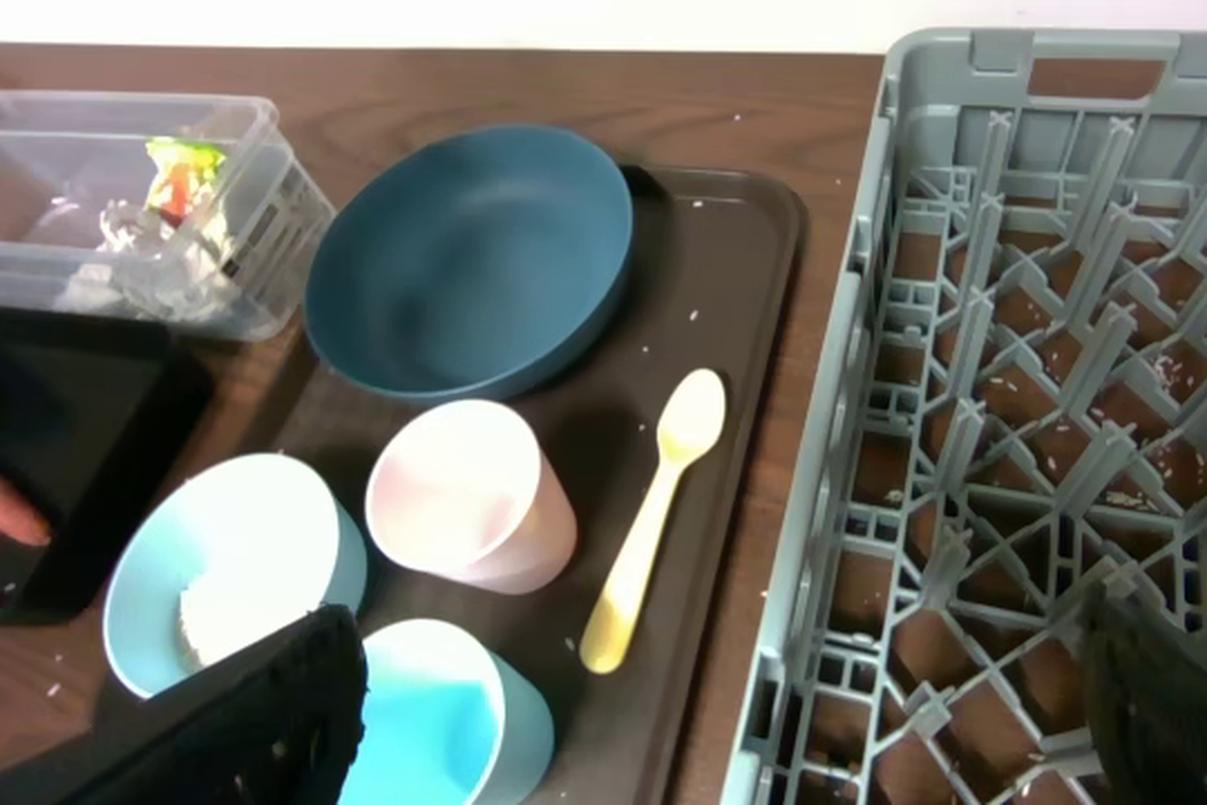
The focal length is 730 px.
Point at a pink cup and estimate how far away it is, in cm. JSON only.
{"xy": [468, 504], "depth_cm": 34.1}
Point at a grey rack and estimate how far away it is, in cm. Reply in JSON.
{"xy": [1156, 231], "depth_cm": 38.7}
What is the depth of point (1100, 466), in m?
0.29
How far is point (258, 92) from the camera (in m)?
0.62
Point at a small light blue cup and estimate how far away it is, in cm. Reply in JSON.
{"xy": [253, 515], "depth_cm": 37.8}
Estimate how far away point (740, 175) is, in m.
0.46
